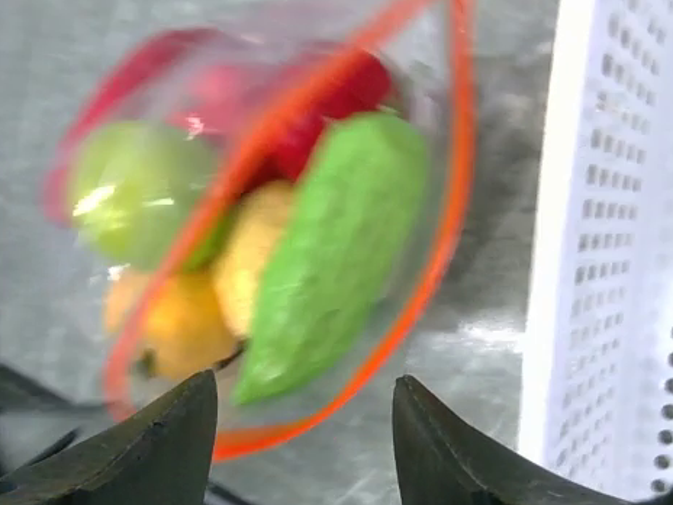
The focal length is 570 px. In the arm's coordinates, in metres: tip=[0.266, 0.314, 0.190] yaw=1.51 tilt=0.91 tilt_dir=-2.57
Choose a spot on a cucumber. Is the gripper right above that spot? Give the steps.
Cucumber: pixel (332, 248)
Where the gripper would land: (525, 304)
Error right in the image: about -0.034 m
Error up in the image: about 0.032 m
Image right, in the arm's axes = (cos(yaw), sin(yaw)) = (cos(1.51), sin(1.51)) = (0.061, 0.998)
Image up, in the arm's axes = (-sin(yaw), cos(yaw)) = (-0.998, 0.061)
Move = error right * image right + error up * image up = -0.034 * (0.061, 0.998) + 0.032 * (-0.998, 0.061) = (-0.034, -0.032) m
Target = tip + move = (0.266, 0.314) + (-0.034, -0.032) = (0.232, 0.282) m
Distance to move = sqrt((-0.034)^2 + (-0.032)^2) = 0.047 m
Lined up (within 0.02 m)? 0.047 >= 0.02, so no
